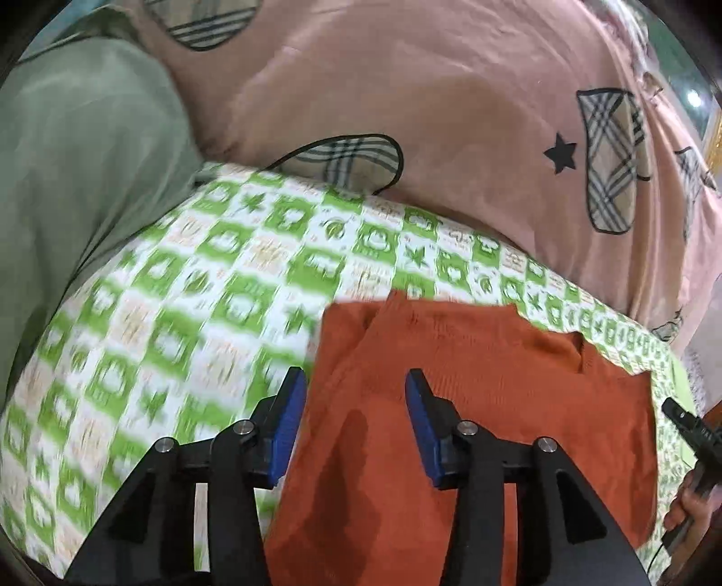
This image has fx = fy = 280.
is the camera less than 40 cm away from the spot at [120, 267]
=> yes
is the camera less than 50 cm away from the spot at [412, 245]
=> yes
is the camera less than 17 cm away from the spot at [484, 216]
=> no
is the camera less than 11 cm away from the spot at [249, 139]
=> no
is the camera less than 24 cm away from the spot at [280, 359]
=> yes
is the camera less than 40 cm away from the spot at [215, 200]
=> yes
